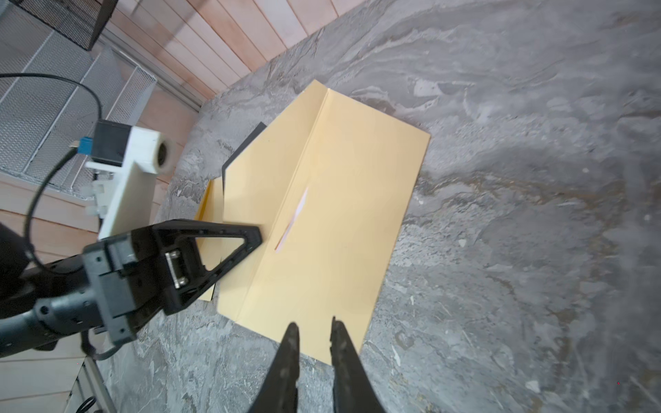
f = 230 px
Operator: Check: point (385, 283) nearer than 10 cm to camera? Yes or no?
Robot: no
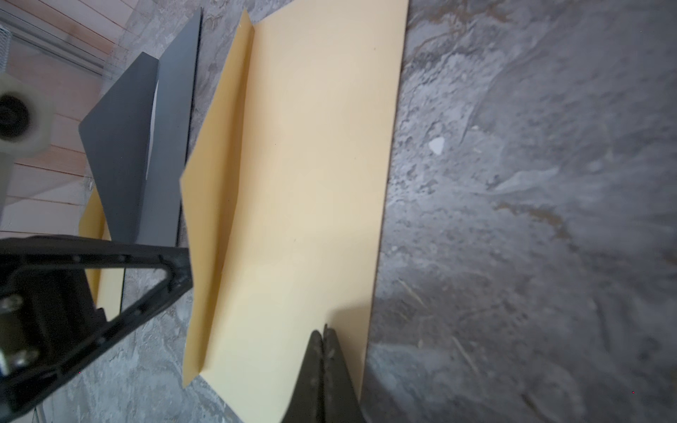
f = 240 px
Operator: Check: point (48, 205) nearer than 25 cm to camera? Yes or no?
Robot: no
